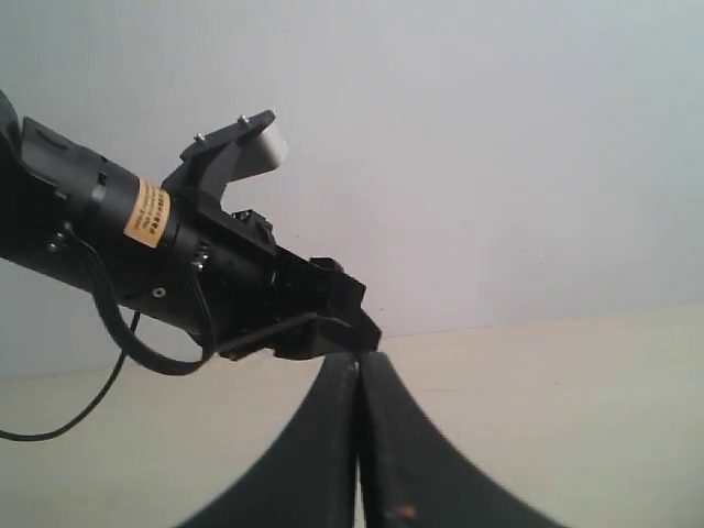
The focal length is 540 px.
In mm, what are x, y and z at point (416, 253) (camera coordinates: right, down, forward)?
(87, 14, 707)

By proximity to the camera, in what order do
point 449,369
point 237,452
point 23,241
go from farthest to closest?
point 449,369 → point 237,452 → point 23,241

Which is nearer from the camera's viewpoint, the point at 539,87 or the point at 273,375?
the point at 539,87

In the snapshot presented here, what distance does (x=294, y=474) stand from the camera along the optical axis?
7.3 centimetres

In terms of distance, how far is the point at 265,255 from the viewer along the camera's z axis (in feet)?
0.98

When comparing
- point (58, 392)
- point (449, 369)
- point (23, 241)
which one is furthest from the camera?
point (58, 392)

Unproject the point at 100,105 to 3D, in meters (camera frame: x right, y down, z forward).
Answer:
(-0.314, -0.173, 0.690)

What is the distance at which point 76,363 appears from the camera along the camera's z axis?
83.0 centimetres

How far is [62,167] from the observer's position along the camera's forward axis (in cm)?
23.5

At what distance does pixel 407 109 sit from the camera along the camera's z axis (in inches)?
25.31

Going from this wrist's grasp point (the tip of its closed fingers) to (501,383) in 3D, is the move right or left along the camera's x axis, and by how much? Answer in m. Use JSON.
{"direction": "right", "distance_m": 0.166}

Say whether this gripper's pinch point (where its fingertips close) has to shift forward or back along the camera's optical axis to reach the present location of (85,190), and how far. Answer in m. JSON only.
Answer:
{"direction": "forward", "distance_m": 0.120}

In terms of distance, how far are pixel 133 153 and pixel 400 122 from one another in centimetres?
34.7

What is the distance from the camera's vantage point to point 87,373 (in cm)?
83.6

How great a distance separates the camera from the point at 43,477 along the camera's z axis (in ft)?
1.99

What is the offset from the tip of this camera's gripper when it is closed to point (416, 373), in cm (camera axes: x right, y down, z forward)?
(7.9, 12.5, 53.8)

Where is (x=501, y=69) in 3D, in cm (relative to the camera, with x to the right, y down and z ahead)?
(17.0, -19.5, 61.4)

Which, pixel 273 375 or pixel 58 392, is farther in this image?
pixel 58 392

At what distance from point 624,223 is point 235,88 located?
1.629 ft

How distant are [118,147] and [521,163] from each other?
0.51m

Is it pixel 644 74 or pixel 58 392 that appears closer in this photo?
pixel 644 74

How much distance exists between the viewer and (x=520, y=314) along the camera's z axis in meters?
0.72

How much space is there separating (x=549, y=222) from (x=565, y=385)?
0.651 feet

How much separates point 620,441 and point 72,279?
46.5 cm

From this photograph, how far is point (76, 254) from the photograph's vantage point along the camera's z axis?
0.24 meters

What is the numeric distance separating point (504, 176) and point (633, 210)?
0.512ft

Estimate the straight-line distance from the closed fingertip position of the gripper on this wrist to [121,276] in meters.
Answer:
0.18
